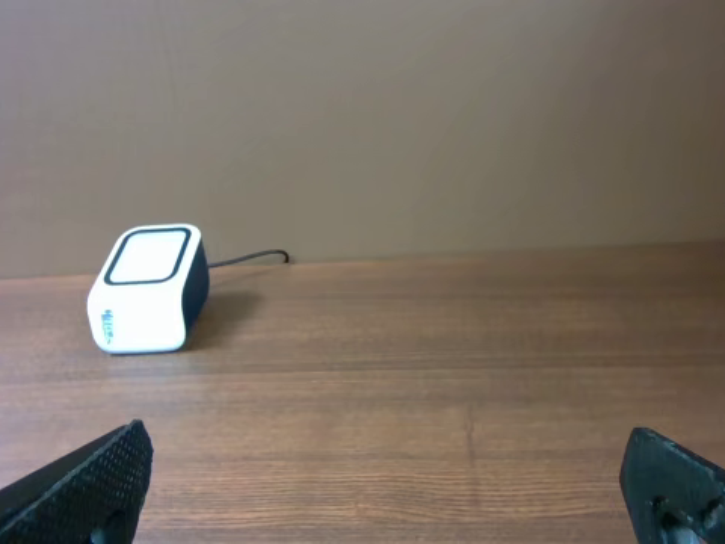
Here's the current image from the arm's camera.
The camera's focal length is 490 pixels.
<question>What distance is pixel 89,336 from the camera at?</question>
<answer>Around 52.2 cm.</answer>
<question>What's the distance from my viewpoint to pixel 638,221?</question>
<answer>Around 61.1 cm.</answer>
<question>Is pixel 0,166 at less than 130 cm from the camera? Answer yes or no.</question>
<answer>Yes.</answer>
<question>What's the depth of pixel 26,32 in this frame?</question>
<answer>Around 54.2 cm.</answer>
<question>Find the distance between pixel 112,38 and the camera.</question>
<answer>Around 54.1 cm.</answer>
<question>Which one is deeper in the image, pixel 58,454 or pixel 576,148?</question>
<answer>Pixel 576,148.</answer>
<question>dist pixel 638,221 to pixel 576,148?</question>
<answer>Around 13.4 cm.</answer>
